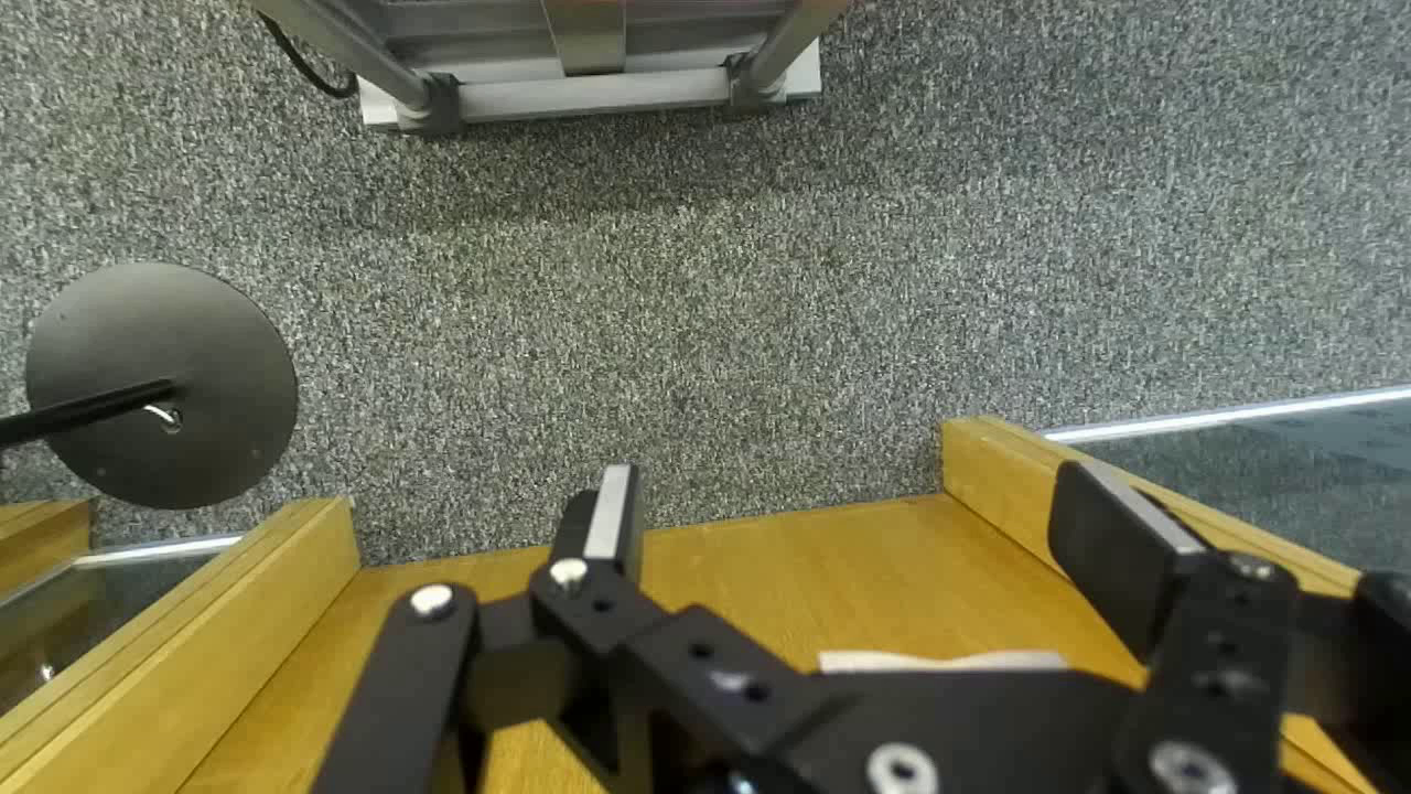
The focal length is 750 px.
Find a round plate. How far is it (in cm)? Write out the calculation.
Position in the image: (139, 323)
Endpoints: (162, 265), (162, 507)
Size in pixels = 507 - 265 = 242 px
Physical size ~ 34.7 cm
Distance = focal length * physical size / size in pixels = 750 * 34.7 / 242 = 107.5 cm
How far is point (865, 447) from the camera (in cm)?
119.2
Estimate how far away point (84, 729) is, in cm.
57.0
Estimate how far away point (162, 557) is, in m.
1.088
